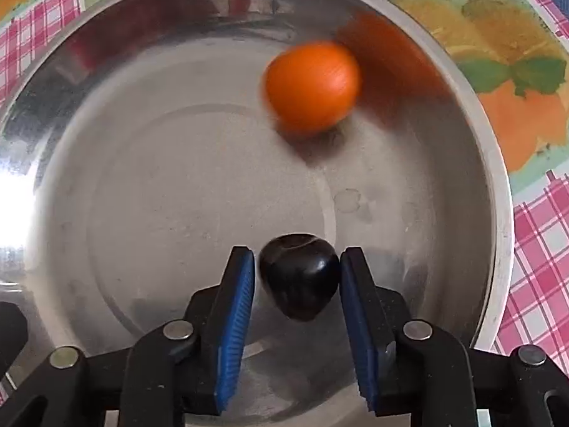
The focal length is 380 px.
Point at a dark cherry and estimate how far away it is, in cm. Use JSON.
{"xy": [297, 267], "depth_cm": 11.3}
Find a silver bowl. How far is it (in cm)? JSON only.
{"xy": [138, 157], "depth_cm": 17.0}
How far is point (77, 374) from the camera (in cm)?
6.0
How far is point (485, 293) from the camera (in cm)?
10.6
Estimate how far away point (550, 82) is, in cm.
15.7
